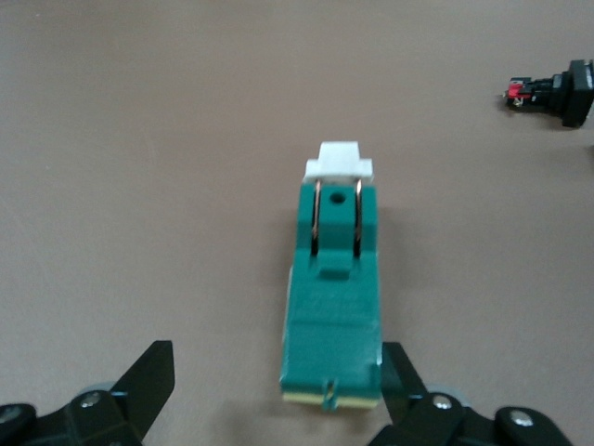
range to the load switch at <336, 307>: 167 mm
nearer to lens (the spot at <77, 223> / the white lever at <340, 163>): the white lever at <340, 163>
distance between the white lever at <340, 163> and the load switch at <336, 307>: 83 mm
lens-to-spot at <231, 425> distance: 164 mm
distant one of the spot at <568, 56>, the spot at <522, 269>: the spot at <568, 56>
the spot at <300, 61> depth from viewpoint: 385 mm
